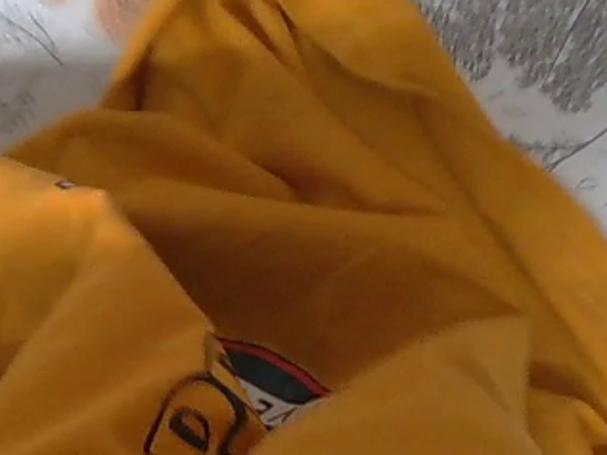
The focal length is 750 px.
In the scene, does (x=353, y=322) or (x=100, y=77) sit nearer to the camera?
(x=353, y=322)

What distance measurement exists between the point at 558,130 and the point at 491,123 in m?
0.026

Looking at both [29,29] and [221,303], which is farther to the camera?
[29,29]

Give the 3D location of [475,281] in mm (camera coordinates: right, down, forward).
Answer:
(62, 20, 275)

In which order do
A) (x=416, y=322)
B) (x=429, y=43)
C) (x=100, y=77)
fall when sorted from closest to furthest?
(x=416, y=322)
(x=429, y=43)
(x=100, y=77)

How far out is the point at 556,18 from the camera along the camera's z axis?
301 millimetres

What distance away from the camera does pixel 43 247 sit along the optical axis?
0.227 m

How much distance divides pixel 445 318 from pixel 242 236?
79 mm

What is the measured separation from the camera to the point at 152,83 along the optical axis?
31.7 centimetres

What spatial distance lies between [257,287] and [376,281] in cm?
4.4

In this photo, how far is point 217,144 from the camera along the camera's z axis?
0.980 feet

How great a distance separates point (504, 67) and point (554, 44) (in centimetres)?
2.0

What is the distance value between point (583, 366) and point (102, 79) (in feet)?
0.769

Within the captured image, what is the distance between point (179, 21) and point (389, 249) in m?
0.131

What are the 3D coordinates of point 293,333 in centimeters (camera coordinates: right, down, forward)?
(-0.4, 4.0, 28.2)

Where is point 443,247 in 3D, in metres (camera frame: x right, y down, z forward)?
(0.050, 0.008, 0.277)

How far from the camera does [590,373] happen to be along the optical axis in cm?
26.3

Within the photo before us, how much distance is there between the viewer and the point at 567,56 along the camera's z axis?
29.7cm

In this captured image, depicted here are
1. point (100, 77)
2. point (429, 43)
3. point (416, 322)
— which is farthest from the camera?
point (100, 77)

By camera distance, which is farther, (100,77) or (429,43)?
(100,77)

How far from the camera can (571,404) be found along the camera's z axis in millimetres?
258

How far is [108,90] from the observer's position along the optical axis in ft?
1.031

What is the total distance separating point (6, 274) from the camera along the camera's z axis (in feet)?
0.800
